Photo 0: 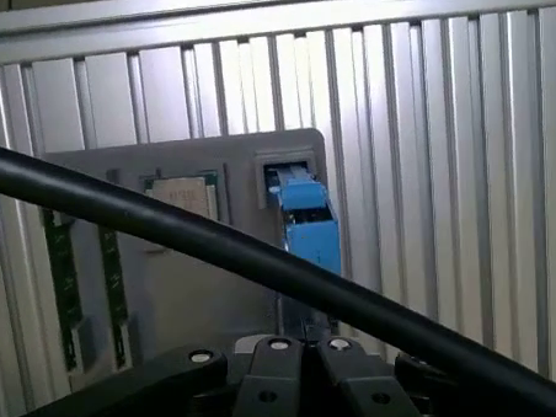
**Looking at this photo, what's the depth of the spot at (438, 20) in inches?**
13.1

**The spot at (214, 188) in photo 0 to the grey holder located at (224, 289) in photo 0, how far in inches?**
3.0

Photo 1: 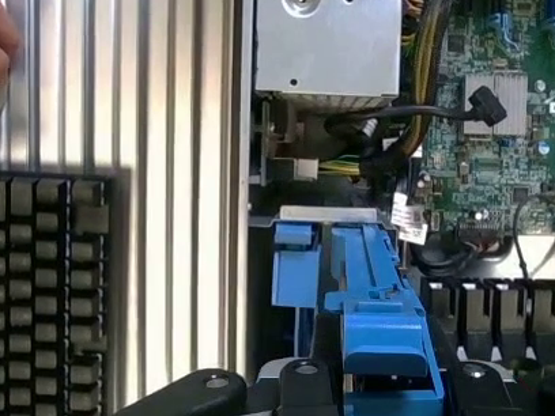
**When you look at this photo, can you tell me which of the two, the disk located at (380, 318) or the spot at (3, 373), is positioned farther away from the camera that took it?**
spot at (3, 373)

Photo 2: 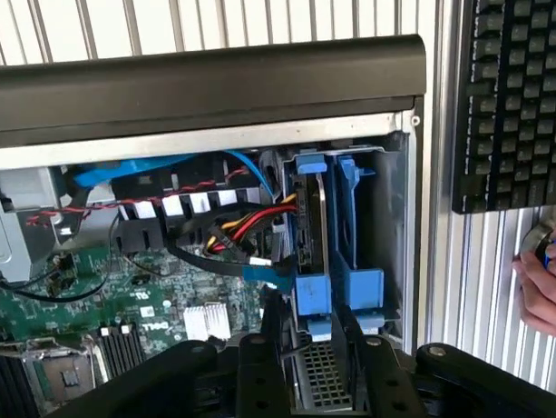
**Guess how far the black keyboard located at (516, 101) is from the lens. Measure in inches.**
12.6

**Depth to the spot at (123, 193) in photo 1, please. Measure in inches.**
16.5

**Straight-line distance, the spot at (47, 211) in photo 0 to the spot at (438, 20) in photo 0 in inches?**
11.8

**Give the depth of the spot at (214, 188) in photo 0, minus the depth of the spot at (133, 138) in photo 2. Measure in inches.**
5.9

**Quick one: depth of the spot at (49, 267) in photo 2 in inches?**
13.7

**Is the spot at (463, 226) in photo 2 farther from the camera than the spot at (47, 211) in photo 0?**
Yes

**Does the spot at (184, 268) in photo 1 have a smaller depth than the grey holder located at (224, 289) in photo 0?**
No

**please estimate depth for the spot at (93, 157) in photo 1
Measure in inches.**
16.5

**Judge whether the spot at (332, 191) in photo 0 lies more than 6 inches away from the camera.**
Yes

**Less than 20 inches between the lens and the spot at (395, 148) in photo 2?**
Yes

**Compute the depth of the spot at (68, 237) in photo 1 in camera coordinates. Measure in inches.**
15.5

